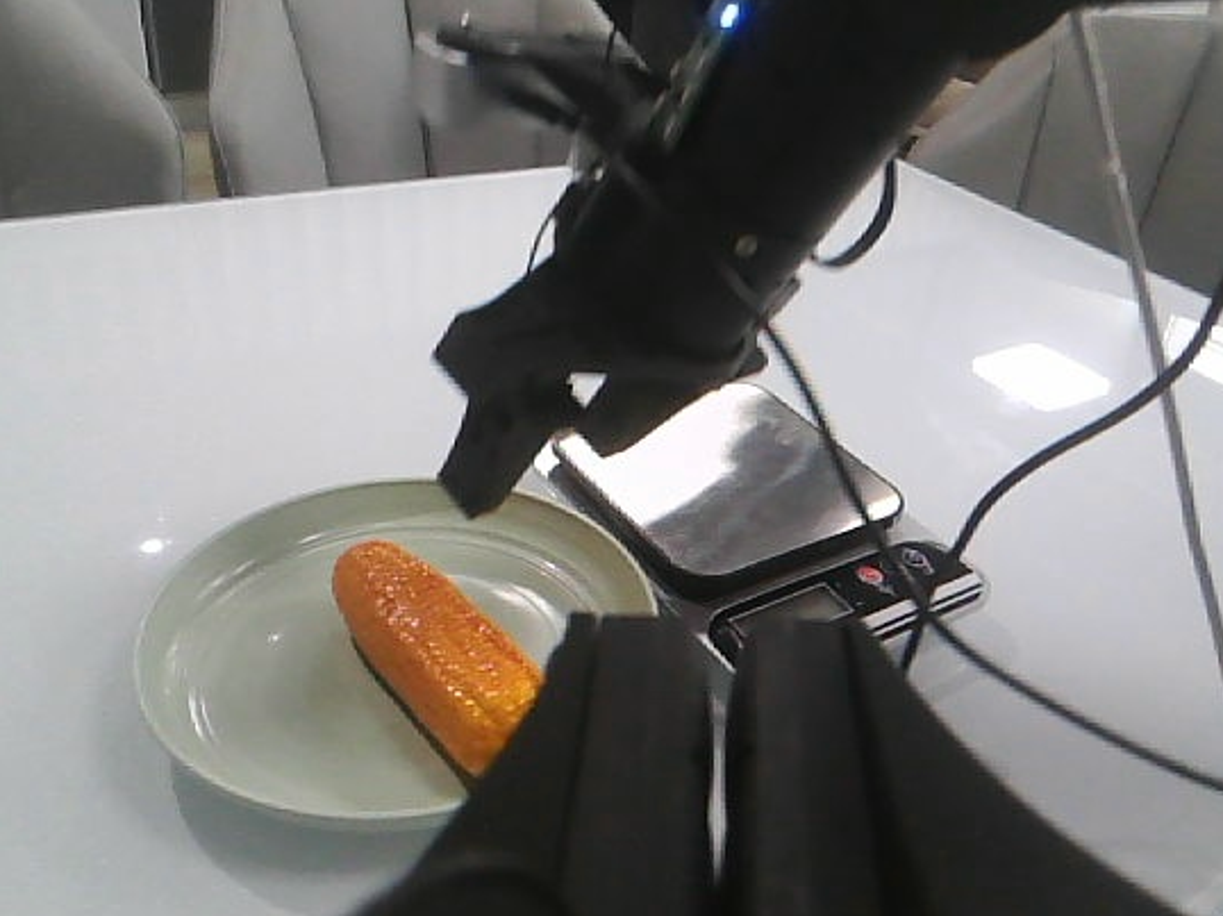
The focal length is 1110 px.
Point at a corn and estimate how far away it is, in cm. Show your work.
Location: (437, 658)
Edge pixels: (383, 688), (478, 607)
Apparent size = sqrt((478 - 383)^2 + (688 - 607)^2) = 125 px
True size: about 4.6 cm
Depth = focal length * true size / apparent size = 1110 * 4.6 / 125 = 40.8 cm
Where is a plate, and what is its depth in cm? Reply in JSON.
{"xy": [246, 669], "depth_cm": 43.5}
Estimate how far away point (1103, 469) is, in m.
0.672
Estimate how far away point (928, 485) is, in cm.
63.0
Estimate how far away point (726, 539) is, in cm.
49.9
